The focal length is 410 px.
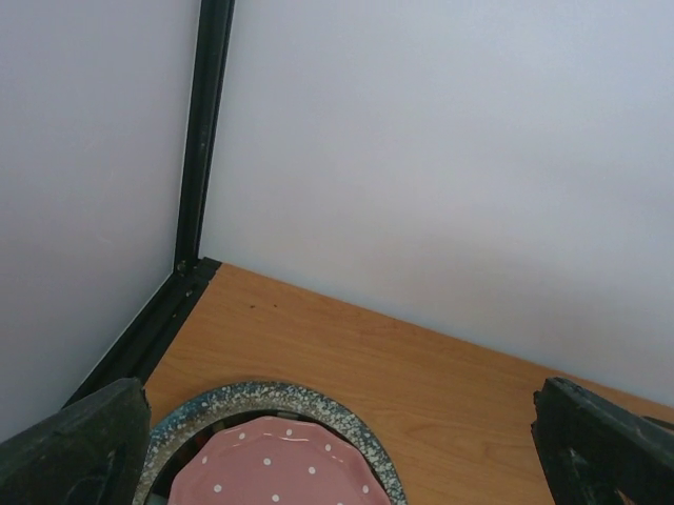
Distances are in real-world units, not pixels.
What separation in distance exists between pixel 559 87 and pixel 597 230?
212 mm

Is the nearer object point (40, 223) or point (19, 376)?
point (40, 223)

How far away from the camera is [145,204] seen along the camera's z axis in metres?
0.498

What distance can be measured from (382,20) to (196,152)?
11.51 inches

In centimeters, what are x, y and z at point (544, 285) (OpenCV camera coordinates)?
(32.4, 4.9, 62.8)

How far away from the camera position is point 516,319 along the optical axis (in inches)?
26.22

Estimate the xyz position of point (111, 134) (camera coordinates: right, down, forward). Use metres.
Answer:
(-0.207, -0.111, 0.380)

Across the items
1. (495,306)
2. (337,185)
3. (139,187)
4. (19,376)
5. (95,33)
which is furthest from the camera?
(495,306)

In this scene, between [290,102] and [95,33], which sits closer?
[95,33]

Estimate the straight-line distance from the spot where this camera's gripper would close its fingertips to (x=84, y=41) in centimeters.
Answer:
34.5

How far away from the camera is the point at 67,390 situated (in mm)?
447

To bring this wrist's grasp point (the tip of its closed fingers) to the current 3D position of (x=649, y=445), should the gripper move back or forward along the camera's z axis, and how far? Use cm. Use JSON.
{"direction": "back", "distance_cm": 3.4}

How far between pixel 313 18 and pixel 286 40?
4.1 cm

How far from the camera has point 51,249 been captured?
345mm

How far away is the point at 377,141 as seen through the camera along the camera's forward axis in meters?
0.548

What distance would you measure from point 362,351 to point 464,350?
0.610 ft

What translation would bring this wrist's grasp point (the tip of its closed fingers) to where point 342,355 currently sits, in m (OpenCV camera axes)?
(0.011, 0.108, 0.485)

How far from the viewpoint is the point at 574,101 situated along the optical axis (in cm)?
49.3

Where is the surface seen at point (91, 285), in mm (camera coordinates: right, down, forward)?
(-254, 33, 428)

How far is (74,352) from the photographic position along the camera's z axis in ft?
1.427

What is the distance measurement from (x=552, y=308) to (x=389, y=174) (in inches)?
13.50

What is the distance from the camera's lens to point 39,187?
30.8cm

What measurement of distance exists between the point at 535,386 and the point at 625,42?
0.487 meters

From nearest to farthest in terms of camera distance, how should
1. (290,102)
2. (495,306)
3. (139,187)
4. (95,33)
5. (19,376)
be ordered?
(95,33) → (19,376) → (139,187) → (290,102) → (495,306)

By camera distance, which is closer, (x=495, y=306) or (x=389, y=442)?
(x=389, y=442)

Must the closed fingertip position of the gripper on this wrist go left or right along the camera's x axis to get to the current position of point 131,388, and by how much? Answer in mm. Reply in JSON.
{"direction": "left", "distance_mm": 45}

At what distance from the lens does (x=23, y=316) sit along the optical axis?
0.336 metres
